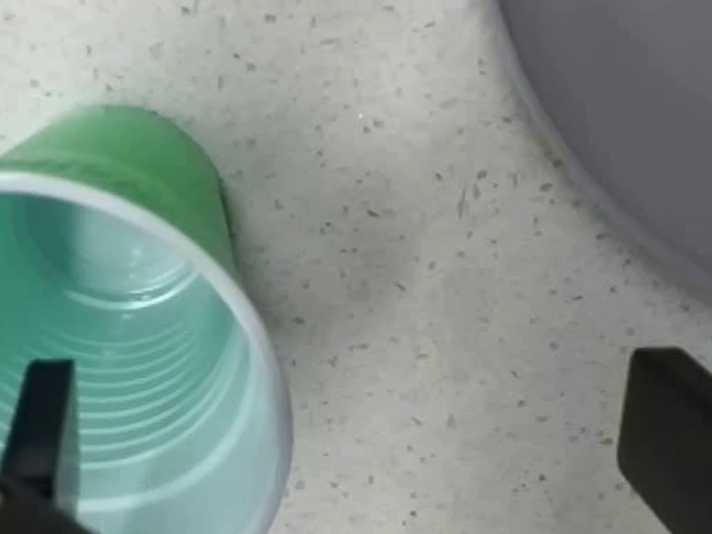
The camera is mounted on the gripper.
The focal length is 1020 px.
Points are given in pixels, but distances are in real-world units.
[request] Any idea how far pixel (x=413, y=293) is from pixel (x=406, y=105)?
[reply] They're about 52 mm apart.
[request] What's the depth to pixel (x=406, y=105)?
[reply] Looks like 265 mm.
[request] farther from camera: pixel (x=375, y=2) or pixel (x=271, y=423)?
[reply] Looks like pixel (x=375, y=2).
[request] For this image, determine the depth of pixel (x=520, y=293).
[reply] I'd say 286 mm.
